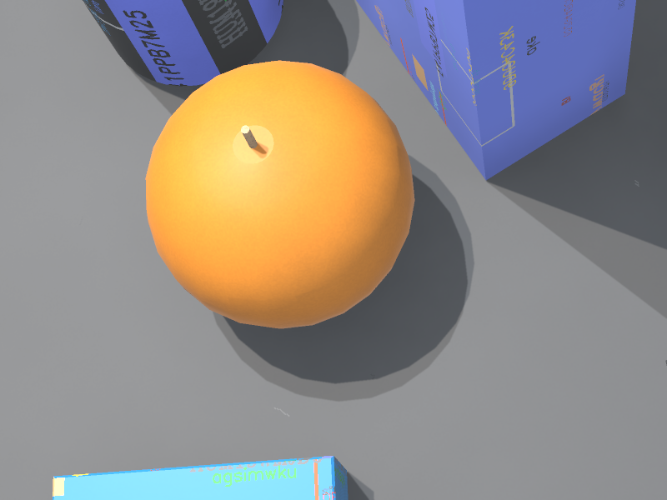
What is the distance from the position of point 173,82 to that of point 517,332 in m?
0.152

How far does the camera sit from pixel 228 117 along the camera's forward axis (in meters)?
0.368

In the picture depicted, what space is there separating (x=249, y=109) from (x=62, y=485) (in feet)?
0.427

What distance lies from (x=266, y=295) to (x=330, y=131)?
0.051 meters

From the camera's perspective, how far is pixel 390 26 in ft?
1.406

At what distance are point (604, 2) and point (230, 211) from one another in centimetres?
12.4

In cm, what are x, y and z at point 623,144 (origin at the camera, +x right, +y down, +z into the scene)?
(9.8, -3.6, 42.7)

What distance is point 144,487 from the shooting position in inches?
15.17

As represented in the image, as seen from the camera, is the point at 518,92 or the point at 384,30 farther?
the point at 384,30

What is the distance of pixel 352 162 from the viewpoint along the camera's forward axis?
1.195 feet

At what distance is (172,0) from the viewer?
0.402 m

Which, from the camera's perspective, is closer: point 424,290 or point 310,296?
point 310,296

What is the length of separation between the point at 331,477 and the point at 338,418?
3.6cm

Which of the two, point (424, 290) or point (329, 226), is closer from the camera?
point (329, 226)

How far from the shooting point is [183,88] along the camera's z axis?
18.17 inches

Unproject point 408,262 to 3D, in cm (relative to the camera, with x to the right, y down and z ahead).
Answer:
(2.5, 0.4, 42.5)

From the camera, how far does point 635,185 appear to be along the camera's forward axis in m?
0.421

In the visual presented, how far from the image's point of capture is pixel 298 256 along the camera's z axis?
36.2cm

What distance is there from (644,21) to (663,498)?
0.165 meters

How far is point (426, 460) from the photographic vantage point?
40.2 cm

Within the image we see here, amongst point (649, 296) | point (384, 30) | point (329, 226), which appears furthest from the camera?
point (384, 30)

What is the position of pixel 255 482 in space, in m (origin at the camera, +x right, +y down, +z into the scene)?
(-0.023, 0.070, 0.380)

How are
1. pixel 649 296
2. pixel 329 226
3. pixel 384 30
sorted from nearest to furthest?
pixel 329 226 → pixel 649 296 → pixel 384 30
